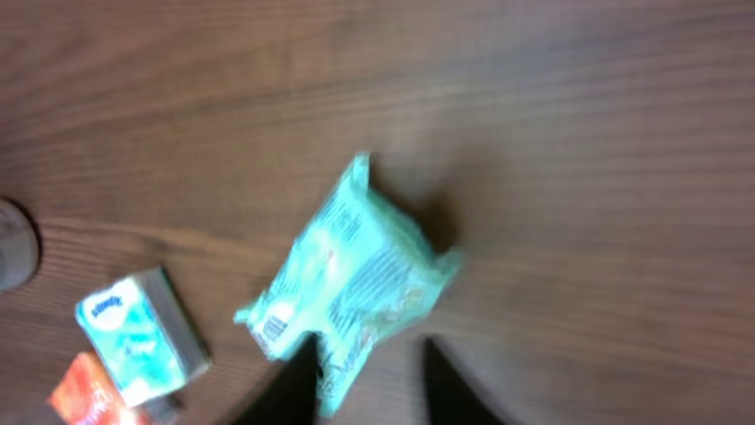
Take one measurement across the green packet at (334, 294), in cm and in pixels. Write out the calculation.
Real span ~ 10.9 cm
Edge pixels: (273, 359), (408, 218)
Span in the image = sqrt((408 - 273)**2 + (359 - 218)**2) = 195 px
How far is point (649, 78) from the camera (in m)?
0.172
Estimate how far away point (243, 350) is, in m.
0.246
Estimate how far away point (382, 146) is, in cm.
20.5
